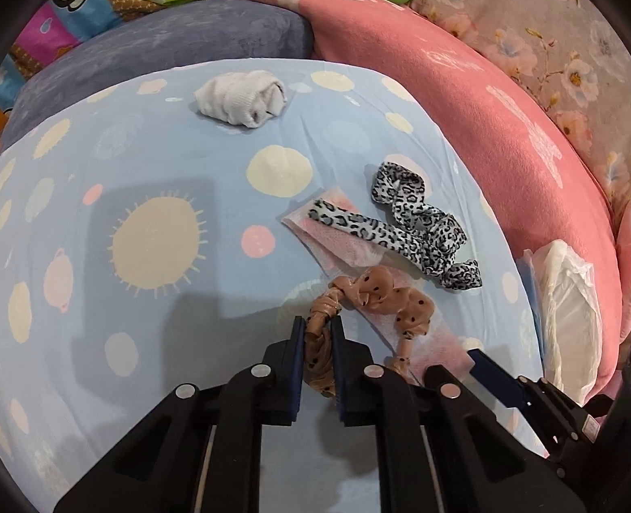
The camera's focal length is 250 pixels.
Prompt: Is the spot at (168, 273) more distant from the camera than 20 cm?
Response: nope

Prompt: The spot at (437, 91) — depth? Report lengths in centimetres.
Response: 29.1 cm.

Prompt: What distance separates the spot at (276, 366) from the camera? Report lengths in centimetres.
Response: 8.4 cm, roughly.

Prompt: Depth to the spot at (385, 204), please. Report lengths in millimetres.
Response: It's 170 mm away.

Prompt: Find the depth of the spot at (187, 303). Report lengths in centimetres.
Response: The depth is 11.7 cm.

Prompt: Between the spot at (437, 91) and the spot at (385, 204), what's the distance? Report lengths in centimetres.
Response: They're about 28.7 cm apart.

